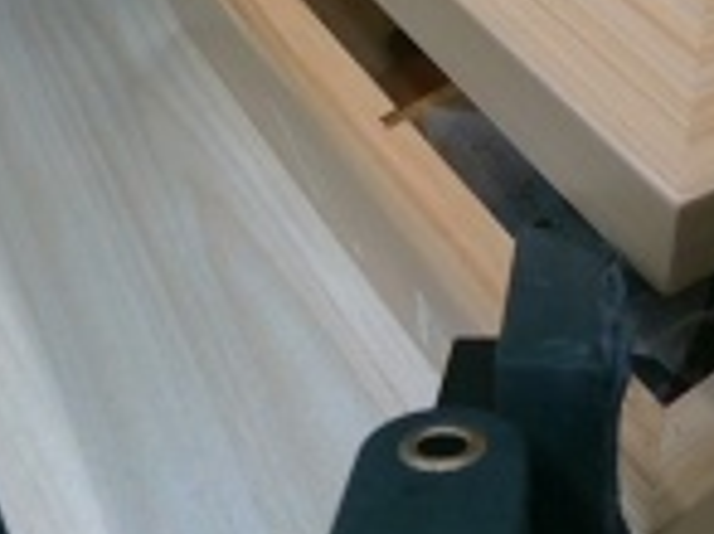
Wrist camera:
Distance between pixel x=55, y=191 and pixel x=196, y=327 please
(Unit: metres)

0.065 metres

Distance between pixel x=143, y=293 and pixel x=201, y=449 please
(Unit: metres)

0.047 metres

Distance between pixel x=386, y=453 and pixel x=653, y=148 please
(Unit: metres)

0.033 metres

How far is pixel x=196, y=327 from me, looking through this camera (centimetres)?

25.6 centimetres

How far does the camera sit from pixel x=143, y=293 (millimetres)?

266 millimetres

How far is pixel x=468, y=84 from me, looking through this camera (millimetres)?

111 millimetres

